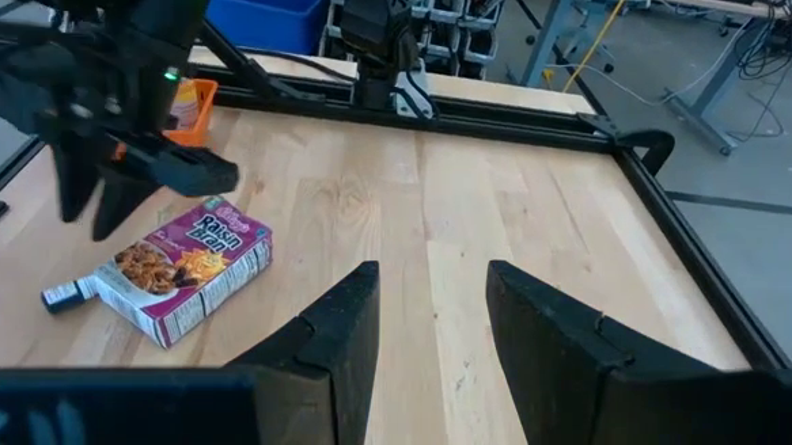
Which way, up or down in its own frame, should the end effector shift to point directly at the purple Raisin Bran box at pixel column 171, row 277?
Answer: down
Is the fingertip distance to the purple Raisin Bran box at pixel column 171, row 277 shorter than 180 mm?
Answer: no
